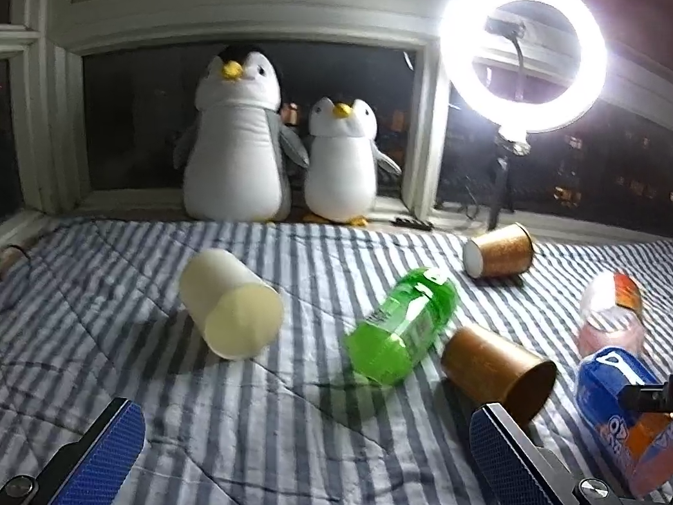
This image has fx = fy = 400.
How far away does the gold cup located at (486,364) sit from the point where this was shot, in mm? 281 mm
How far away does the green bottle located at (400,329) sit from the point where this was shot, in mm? 313 mm
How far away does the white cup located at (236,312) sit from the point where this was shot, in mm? 331 mm
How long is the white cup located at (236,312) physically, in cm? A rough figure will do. 11 cm
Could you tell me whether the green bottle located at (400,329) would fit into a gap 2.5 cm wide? no
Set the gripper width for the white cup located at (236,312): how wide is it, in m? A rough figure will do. 0.07 m
